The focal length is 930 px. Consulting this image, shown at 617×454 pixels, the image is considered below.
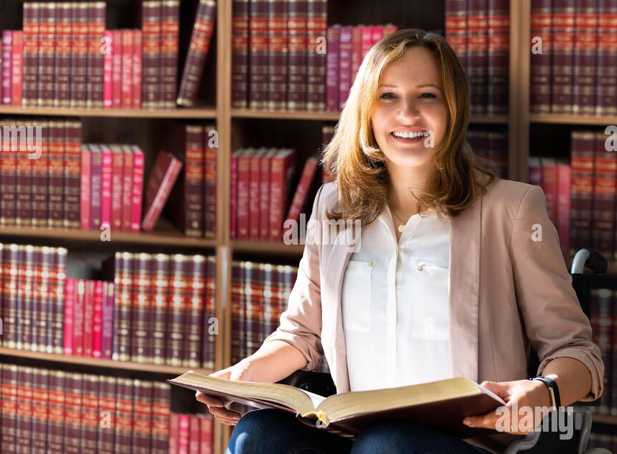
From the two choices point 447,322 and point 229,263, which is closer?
point 447,322

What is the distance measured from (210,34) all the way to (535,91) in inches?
32.2

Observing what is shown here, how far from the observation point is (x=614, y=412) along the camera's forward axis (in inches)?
84.1

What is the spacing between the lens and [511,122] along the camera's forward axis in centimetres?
217

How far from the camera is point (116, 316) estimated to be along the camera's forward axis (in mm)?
2465

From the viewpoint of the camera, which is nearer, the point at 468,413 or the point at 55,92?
the point at 468,413

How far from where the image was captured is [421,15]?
8.09 feet

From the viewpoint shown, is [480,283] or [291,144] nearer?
[480,283]

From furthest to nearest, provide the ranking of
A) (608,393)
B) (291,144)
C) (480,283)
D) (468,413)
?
(291,144)
(608,393)
(480,283)
(468,413)

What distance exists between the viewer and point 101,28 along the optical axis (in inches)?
97.1

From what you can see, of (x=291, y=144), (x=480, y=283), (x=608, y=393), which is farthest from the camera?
(x=291, y=144)

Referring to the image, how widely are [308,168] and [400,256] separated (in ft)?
1.96

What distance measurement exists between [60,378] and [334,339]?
1.04 metres

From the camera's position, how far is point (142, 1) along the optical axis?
8.49ft

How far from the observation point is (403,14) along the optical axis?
8.15ft

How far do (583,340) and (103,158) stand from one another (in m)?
1.38

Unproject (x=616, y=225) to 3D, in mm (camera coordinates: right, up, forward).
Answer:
(706, 3, 2135)

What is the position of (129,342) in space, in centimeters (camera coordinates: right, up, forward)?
(-47, -31, 246)

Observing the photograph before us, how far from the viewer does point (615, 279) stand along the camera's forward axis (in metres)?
2.30

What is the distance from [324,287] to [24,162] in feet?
3.56

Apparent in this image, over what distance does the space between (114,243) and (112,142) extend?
285mm

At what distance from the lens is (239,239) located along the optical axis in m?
2.38

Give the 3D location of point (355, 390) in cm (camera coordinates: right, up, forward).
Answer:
(9, -32, 180)
